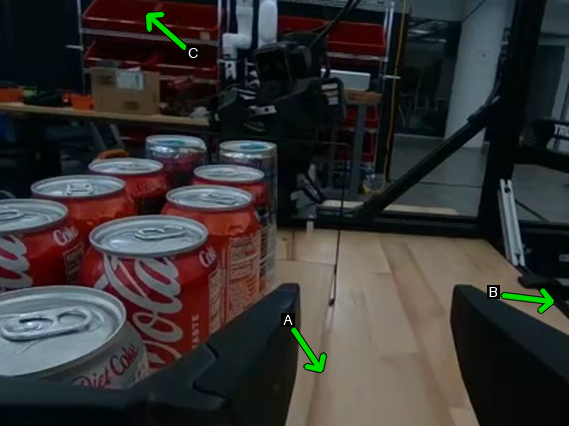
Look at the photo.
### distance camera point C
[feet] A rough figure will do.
15 feet

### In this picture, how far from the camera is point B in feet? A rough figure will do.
2 feet

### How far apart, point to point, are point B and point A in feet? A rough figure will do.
1 foot

